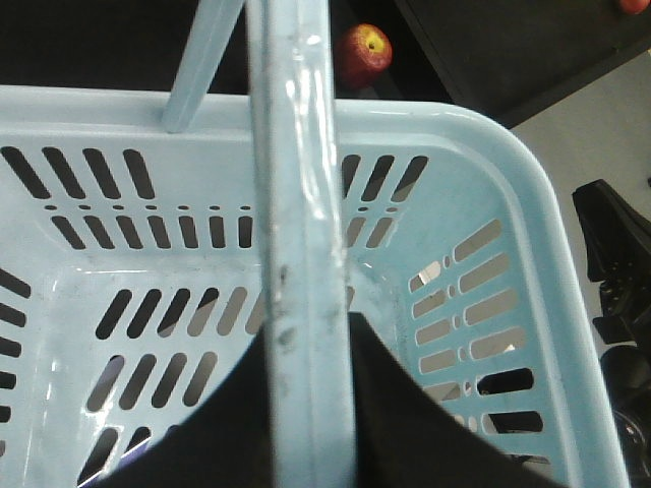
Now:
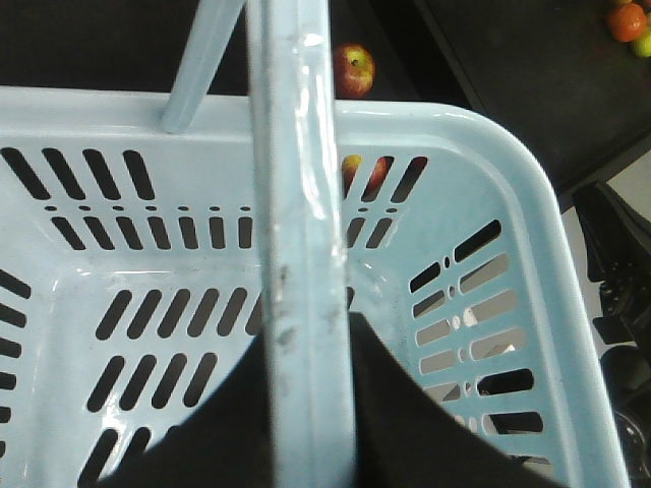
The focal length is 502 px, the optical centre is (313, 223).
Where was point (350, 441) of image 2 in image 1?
moved
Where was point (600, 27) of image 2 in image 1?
out of view
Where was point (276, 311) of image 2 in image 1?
moved
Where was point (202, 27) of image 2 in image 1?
moved
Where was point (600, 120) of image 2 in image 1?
[553, 53]
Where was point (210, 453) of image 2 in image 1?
on the gripper
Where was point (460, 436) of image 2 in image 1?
on the gripper
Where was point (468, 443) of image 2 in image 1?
on the gripper
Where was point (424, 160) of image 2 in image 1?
moved
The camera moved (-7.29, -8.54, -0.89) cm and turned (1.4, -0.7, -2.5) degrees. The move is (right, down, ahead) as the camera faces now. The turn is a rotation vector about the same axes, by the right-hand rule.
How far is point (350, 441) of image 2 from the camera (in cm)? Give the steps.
Same point in image 1: it moved, so can't triangulate
Depth by eye ≈ 7.5 cm
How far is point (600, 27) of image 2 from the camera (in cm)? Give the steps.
Same point in image 1: out of view, so can't triangulate
Depth by eye ≈ 117.4 cm
